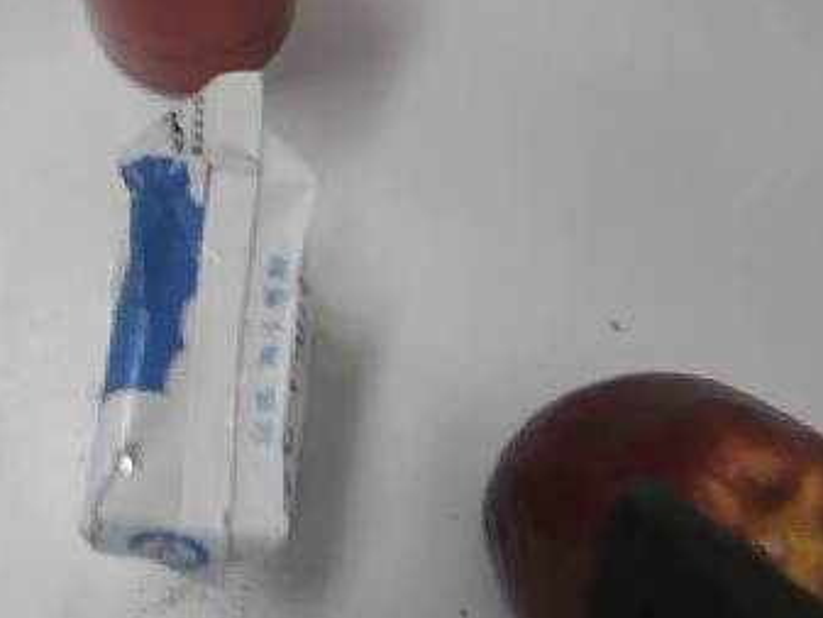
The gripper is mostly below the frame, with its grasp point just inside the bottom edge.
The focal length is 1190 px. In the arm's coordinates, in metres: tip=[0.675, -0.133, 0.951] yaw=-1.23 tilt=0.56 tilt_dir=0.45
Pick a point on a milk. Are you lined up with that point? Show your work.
Milk: at (203, 367)
Going straight down, the gripper lands at: (290, 540)
Gap right in the picture ≈ -0.010 m
Gap up in the picture ≈ 0.028 m
Picture right, in the arm's axes = (cos(yaw), sin(yaw)) = (cos(-1.23), sin(-1.23)) = (0.334, -0.942)
Picture up, in the arm's axes = (-sin(yaw), cos(yaw)) = (0.942, 0.334)
Move = gap right · picture right + gap up · picture up = -0.010 · (0.334, -0.942) + 0.028 · (0.942, 0.334) = (0.023, 0.019) m
Target = tip + move = (0.675, -0.133) + (0.023, 0.019) = (0.698, -0.114) m
Length of the move = √(0.023² + 0.019²) = 0.030 m
Lined up (within 0.02 m)? 0.030 ≥ 0.02, so no
